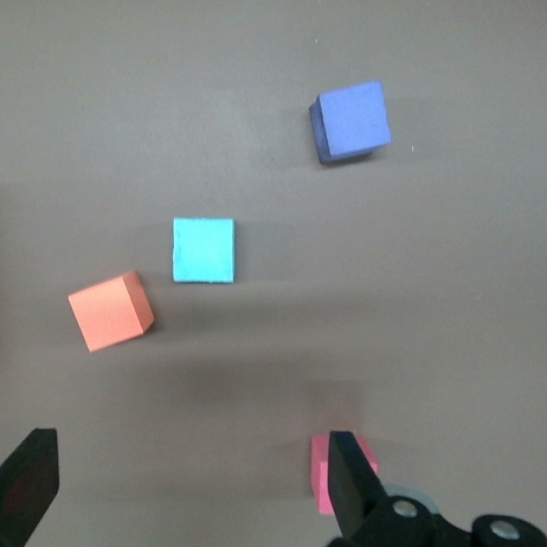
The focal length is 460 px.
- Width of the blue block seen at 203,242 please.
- 5.9cm.
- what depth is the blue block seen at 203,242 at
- 44.7cm.
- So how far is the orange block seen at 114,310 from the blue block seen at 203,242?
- 11.2cm.
